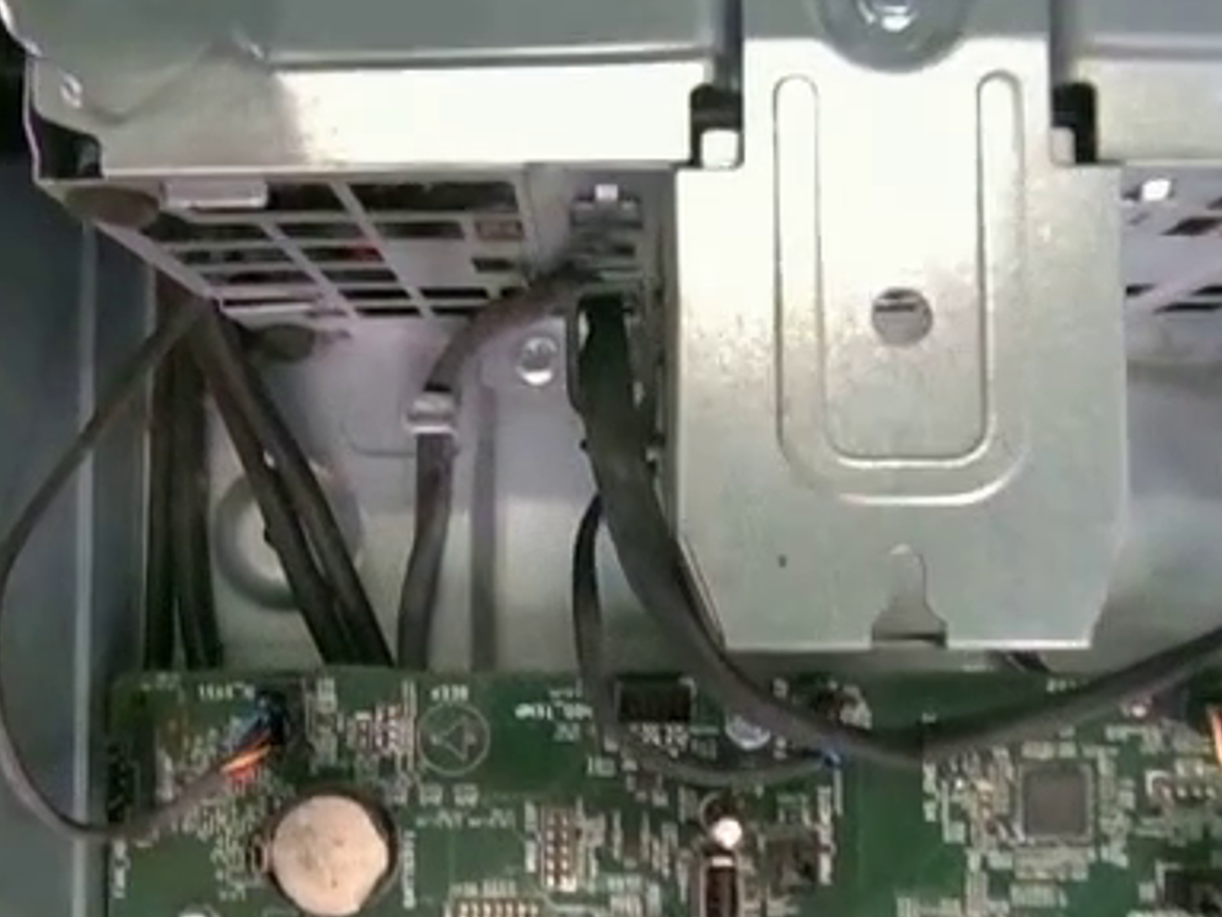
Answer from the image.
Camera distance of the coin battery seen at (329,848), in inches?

8.3 inches

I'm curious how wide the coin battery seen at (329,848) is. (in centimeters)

2.1 centimeters

